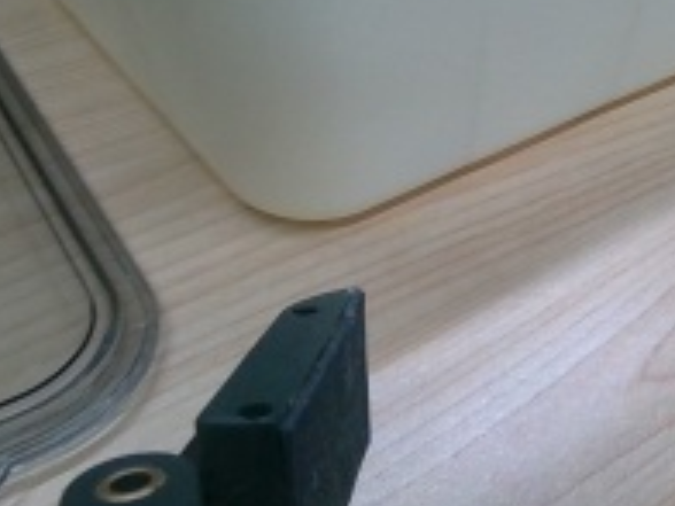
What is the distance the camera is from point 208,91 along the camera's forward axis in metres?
0.17

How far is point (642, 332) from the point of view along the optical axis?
0.16 m

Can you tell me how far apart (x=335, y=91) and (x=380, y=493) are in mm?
82

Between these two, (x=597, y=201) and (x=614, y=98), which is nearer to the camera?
(x=597, y=201)

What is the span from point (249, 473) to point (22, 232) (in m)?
0.14

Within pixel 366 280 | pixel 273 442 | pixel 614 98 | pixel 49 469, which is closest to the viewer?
pixel 273 442

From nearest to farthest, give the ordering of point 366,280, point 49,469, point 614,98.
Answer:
point 49,469 < point 366,280 < point 614,98

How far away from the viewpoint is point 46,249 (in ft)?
0.61

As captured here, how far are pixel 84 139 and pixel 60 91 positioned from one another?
2.5cm

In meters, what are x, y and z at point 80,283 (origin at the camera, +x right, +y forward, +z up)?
(-0.054, 0.178, -0.007)

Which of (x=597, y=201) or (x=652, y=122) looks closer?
(x=597, y=201)

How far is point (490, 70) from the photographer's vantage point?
18.1 cm

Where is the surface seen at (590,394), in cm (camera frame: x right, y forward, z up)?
(5.4, 15.1, -3.0)

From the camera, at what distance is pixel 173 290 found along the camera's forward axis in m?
0.18

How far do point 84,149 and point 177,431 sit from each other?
9.6cm

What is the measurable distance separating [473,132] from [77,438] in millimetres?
114

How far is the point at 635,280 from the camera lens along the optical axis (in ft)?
0.57

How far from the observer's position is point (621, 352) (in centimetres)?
15.9

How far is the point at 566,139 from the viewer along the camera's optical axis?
0.709ft

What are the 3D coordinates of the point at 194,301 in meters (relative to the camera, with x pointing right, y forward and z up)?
(-0.031, 0.176, -0.011)

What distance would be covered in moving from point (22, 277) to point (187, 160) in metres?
0.05

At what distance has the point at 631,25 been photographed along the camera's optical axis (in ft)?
0.66

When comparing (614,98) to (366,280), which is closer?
(366,280)
